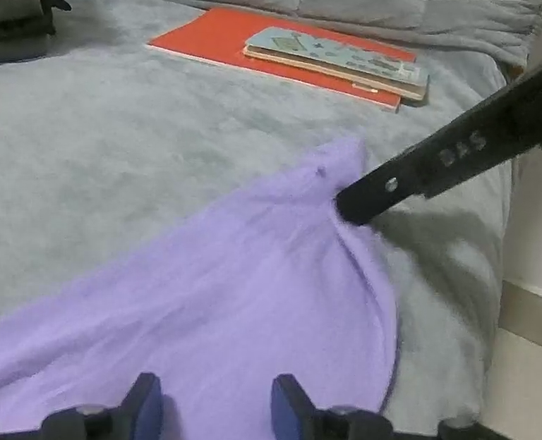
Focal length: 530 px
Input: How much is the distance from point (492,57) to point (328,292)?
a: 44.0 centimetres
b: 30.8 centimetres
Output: a: 44.0 centimetres
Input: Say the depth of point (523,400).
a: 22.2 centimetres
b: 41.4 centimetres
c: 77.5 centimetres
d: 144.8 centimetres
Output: c: 77.5 centimetres
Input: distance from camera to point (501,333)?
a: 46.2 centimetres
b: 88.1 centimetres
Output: b: 88.1 centimetres
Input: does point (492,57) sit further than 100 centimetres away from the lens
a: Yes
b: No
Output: b: No
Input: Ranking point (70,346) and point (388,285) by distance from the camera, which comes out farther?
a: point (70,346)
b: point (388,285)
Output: b: point (388,285)
